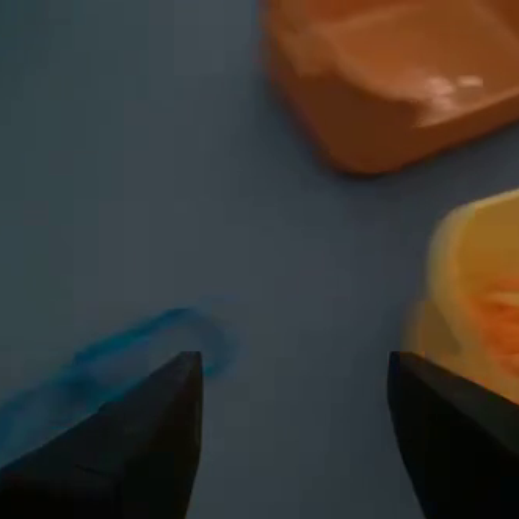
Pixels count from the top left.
Input: What's the straight-line gap from fingertip to the orange basket at pixel (408, 76)? A rough figure will do. Tell me briefly.
Output: Measured at the fingertips, my distance to the orange basket at pixel (408, 76) is 28 centimetres.
